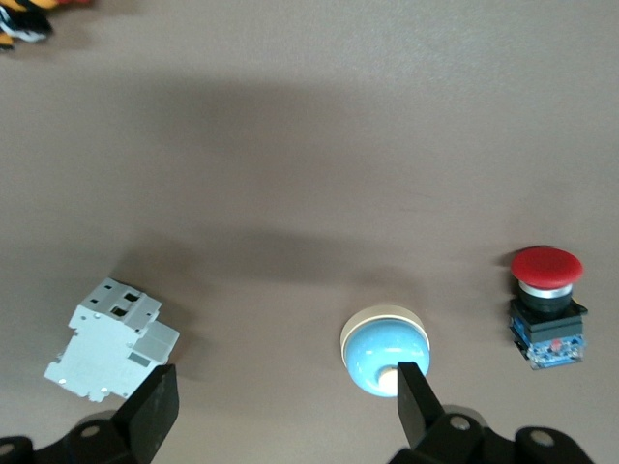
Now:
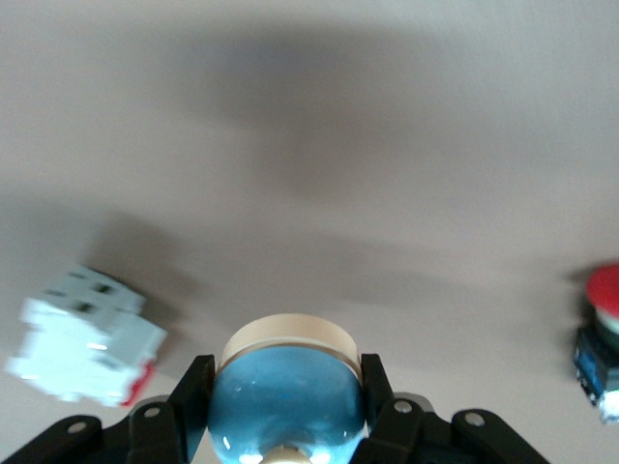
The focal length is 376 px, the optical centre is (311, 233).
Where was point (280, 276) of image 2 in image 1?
[280, 277]
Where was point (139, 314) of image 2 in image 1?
[158, 319]
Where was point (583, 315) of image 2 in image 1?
[513, 292]
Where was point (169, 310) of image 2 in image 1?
[184, 314]
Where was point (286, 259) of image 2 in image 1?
[285, 262]
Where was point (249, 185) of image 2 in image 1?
[254, 203]
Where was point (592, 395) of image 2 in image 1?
[524, 350]
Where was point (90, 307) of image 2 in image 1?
[121, 311]
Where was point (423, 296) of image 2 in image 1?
[393, 284]
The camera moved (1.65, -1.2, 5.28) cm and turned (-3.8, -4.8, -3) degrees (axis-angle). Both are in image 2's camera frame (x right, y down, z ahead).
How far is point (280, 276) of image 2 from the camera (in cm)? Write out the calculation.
In image 1: (280, 277)
Lens distortion: small
With the camera's turn undone = (280, 277) rotated by (3.8, 4.8, 3) degrees = (310, 251)
Disparity in x = 310 - 280 = 30 px
Pixels from centre = 310 - 311 = -1 px
Depth = (focal length * move right - pixels from centre * move ahead) / disparity = (376 * 1.65 - (-1) * 5.28) / 30 = (620.4 - (-5.28)) / 30 = 625.68 / 30 = 20.9 cm
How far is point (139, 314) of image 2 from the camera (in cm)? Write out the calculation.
In image 1: (158, 319)
Lens distortion: small
With the camera's turn undone = (158, 319) rotated by (3.8, 4.8, 3) degrees = (192, 284)
Disparity in x = 192 - 139 = 53 px
Pixels from centre = 192 - 311 = -119 px
Depth = (focal length * move right - pixels from centre * move ahead) / disparity = (376 * 1.65 - (-119) * 5.28) / 53 = (620.4 - (-628.32)) / 53 = 1248.72 / 53 = 23.6 cm
